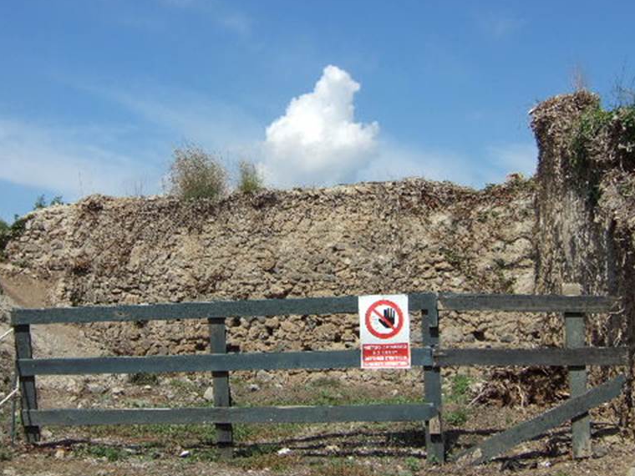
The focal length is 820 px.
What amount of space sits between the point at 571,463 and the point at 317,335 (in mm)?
7073

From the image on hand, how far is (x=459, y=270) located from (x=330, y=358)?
6707mm

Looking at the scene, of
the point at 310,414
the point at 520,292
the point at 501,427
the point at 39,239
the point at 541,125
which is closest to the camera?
the point at 310,414

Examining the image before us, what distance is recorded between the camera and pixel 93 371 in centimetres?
719

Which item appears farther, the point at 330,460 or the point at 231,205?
the point at 231,205

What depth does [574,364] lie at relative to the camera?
23.3 feet

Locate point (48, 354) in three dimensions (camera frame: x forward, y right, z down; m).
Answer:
(13.23, -4.39, 1.90)

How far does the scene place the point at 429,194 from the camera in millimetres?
13687

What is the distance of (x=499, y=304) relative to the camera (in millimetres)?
7061

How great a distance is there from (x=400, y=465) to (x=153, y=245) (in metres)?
8.96

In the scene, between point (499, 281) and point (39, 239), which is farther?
point (39, 239)

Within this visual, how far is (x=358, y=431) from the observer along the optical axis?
8.05 meters

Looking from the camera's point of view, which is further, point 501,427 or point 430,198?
point 430,198

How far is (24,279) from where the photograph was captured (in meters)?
15.7

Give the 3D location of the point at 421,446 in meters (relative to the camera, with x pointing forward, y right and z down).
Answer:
(7.48, 0.94, 1.88)

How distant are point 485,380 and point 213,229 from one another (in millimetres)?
6033

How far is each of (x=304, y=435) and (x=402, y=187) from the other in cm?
654

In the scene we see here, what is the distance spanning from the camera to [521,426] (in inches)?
274

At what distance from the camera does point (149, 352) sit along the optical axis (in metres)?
14.7

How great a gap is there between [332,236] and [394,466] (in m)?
7.19

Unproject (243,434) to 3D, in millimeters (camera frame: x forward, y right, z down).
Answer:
(8076, -728, 1935)

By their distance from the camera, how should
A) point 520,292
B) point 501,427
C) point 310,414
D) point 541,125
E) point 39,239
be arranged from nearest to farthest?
point 310,414 < point 501,427 < point 541,125 < point 520,292 < point 39,239

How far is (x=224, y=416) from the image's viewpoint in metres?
7.09
